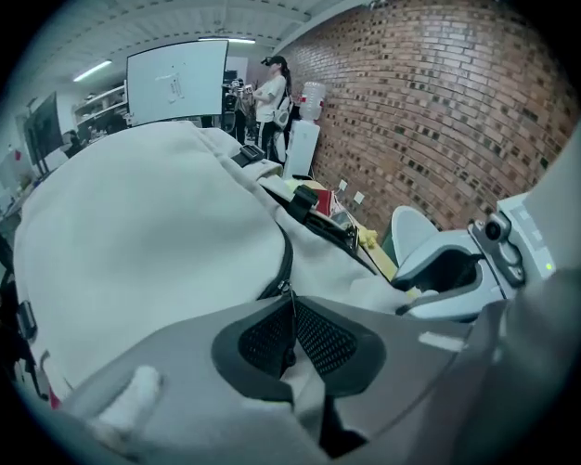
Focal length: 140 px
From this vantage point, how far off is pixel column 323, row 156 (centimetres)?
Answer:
157
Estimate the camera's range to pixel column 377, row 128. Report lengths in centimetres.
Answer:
88
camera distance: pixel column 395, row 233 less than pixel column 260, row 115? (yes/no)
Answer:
Yes.
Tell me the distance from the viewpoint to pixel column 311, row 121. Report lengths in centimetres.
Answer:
134
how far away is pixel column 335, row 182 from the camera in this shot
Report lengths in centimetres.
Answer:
149
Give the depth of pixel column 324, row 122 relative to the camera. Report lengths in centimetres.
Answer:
139
